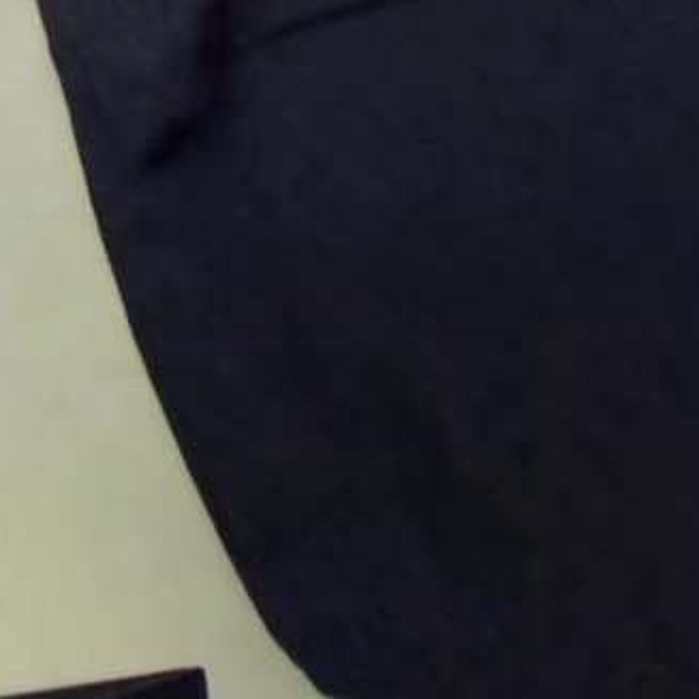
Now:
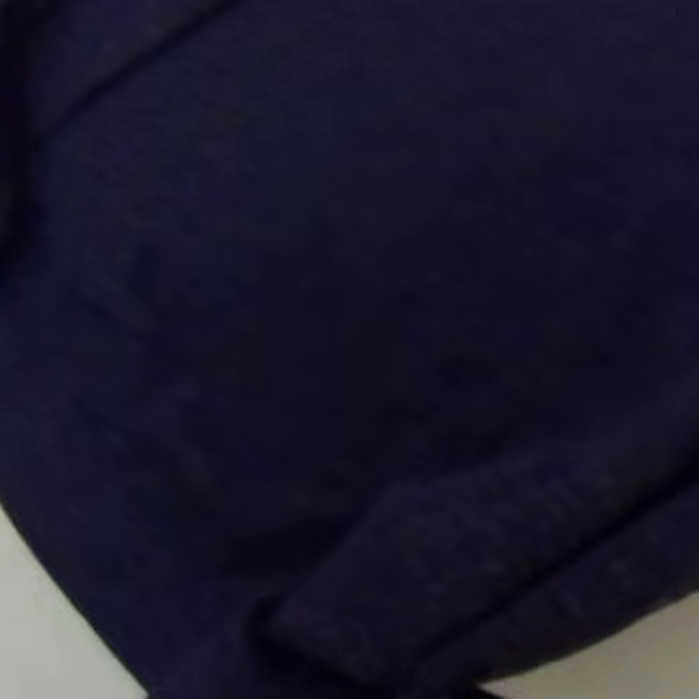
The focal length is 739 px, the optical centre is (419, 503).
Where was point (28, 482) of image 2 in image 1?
[164, 316]
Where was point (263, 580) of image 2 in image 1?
[344, 434]
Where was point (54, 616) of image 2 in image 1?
[154, 428]
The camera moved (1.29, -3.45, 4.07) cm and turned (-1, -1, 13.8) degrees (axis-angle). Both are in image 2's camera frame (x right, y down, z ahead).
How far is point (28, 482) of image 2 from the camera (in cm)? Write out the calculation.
Same point in image 1: (164, 316)
Lens distortion: too large to triangulate
Depth ~ 16.4 cm
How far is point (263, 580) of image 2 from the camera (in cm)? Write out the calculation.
Same point in image 1: (344, 434)
Lens distortion: small
Without the rotation = (344, 434) rotated by (1, 1, -13.8) degrees = (341, 440)
Shift in y = 440 - 580 = -140 px
Pixels from centre = 440 - 503 = -63 px
Depth = (focal length * move down - pixels from centre * move ahead) / shift = (739 * (-3.45) - (-63) * 4.07) / (-140) = (-2549.55 - (-256.41)) / (-140) = -2293.14 / (-140) = 16.4 cm
